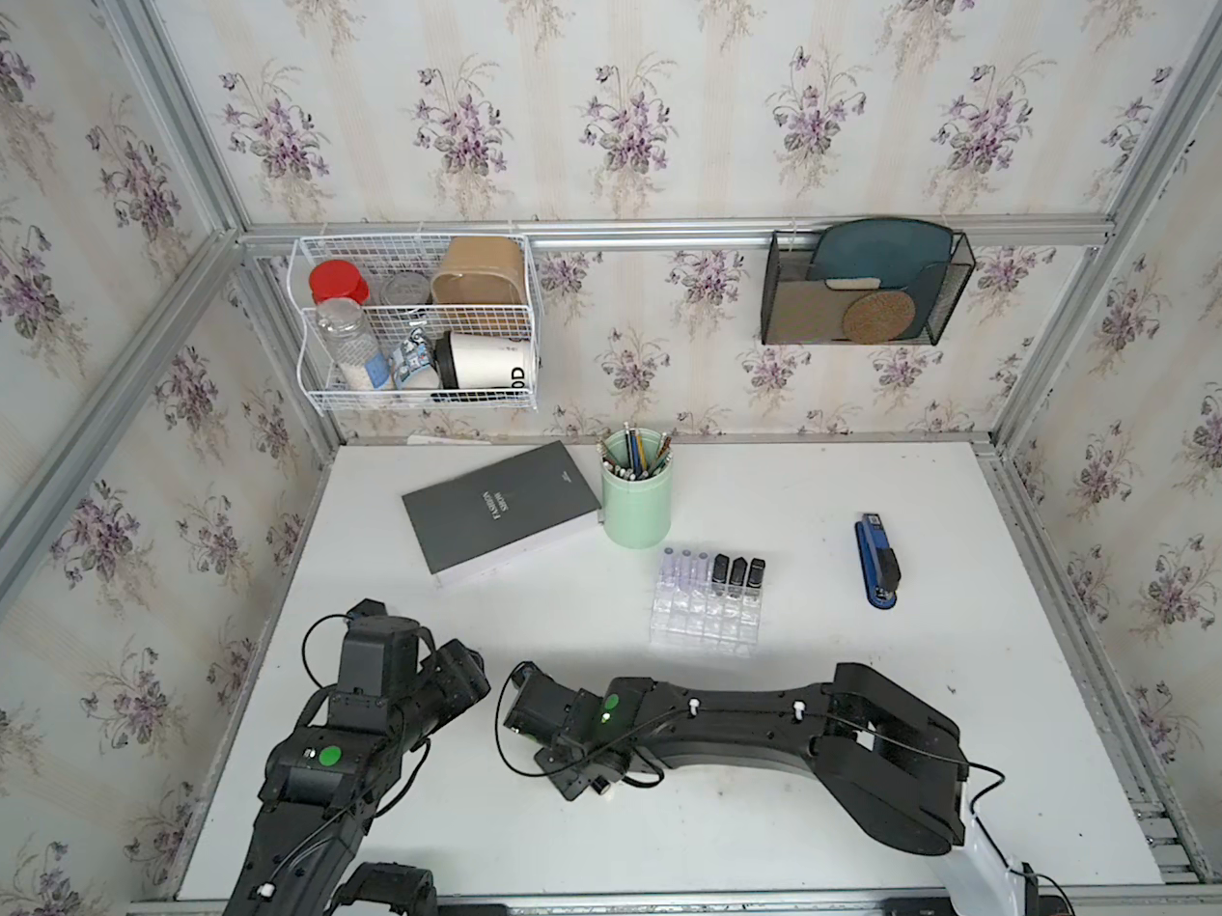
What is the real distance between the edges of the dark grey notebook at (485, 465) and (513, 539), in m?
0.148
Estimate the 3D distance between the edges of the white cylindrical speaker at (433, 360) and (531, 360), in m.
0.126
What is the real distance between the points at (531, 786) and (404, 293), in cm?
65.9
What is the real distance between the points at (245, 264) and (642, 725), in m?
0.831
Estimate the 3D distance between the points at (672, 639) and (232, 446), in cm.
66.8
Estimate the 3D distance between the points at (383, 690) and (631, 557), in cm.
52.5
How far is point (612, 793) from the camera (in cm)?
85.4
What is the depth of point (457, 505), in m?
1.093
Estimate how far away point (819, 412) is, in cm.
124.4
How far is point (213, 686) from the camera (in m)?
0.935
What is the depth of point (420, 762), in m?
0.658
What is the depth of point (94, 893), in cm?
73.0
